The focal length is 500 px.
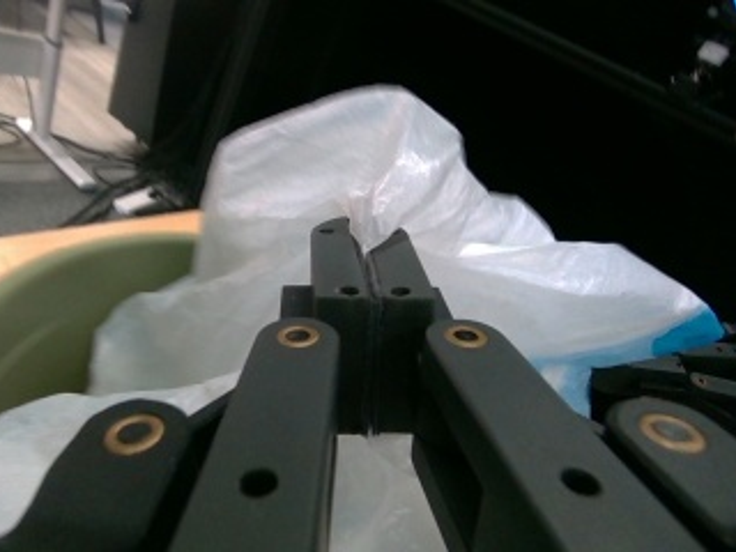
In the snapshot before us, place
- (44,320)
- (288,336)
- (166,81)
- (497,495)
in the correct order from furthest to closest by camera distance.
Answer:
1. (166,81)
2. (44,320)
3. (288,336)
4. (497,495)

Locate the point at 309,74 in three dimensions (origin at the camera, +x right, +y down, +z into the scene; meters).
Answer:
(-0.176, -0.597, 1.463)

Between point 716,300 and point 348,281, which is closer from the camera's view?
point 348,281

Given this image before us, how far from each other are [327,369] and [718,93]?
1124mm

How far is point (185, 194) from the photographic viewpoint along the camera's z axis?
1821 millimetres

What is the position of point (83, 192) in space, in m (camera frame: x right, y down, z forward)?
(-0.998, -0.296, 1.658)

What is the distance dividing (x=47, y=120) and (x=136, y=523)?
7.054ft

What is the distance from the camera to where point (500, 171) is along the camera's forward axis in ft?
3.843

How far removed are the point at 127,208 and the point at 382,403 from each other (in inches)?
72.39

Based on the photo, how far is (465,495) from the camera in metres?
0.072

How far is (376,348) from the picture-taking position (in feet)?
0.289

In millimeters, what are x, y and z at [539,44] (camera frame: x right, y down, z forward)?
(342, -465, 1030)

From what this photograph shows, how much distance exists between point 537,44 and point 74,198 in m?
1.466

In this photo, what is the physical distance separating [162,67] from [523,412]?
1885 mm

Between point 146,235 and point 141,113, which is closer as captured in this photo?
point 146,235

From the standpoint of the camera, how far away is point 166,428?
59 millimetres

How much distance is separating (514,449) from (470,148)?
47.55 inches

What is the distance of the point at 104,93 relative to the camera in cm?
242.0

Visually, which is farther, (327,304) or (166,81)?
(166,81)

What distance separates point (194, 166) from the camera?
1767 millimetres

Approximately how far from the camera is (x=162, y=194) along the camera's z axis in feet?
6.095

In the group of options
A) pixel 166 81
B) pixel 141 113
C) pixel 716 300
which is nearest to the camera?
pixel 716 300

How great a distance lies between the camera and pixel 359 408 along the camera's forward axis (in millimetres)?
89
